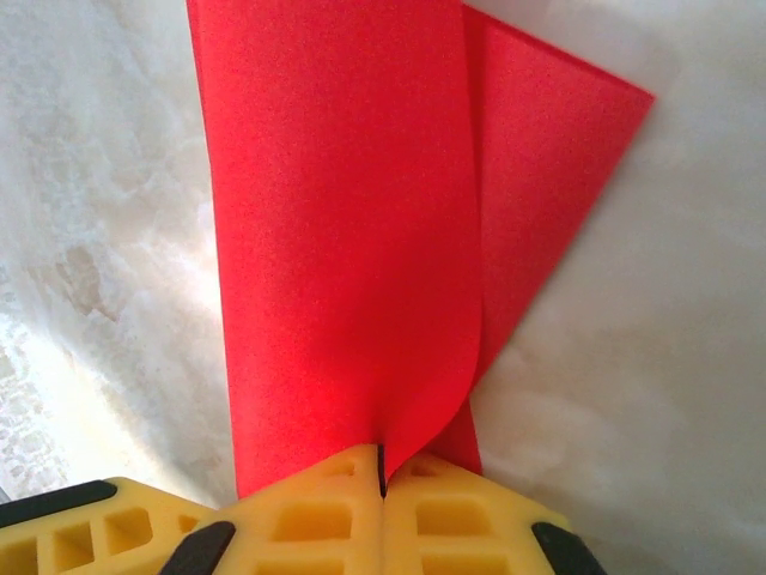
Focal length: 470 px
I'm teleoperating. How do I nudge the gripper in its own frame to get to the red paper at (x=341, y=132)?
Left: 0.7 centimeters; up: 6.3 centimeters; forward: 0.7 centimeters.
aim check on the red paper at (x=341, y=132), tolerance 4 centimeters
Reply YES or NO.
NO.
